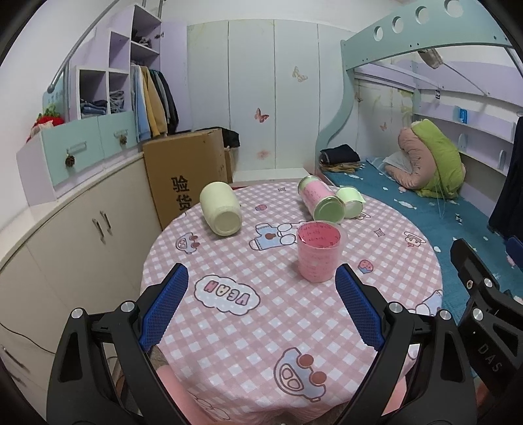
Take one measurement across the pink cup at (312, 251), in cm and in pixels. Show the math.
Physical size ~ 5.9 cm
Endpoints: (297, 253), (342, 250)
Size in pixels = sqrt((342 - 297)**2 + (253 - 250)**2) = 45 px
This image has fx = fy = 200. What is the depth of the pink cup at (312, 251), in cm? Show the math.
Distance from the camera = focal length * physical size / size in pixels = 200 * 5.9 / 45 = 26.2 cm
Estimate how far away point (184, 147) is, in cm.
99.8
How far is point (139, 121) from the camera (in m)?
1.017
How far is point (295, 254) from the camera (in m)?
0.324
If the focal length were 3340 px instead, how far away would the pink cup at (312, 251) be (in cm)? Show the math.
Distance from the camera = focal length * physical size / size in pixels = 3340 * 5.9 / 45 = 437.9 cm
